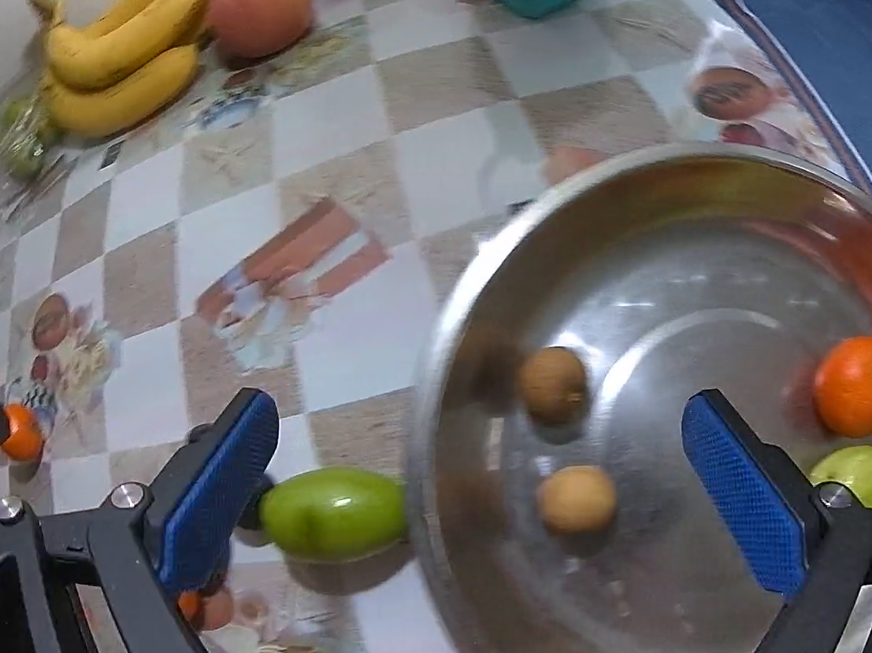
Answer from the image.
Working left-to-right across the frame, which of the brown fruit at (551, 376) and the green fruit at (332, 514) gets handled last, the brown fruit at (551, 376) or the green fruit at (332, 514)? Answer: the brown fruit
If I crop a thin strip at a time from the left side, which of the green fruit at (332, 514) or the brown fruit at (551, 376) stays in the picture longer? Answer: the brown fruit
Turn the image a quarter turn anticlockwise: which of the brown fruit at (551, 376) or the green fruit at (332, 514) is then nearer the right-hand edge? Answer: the green fruit
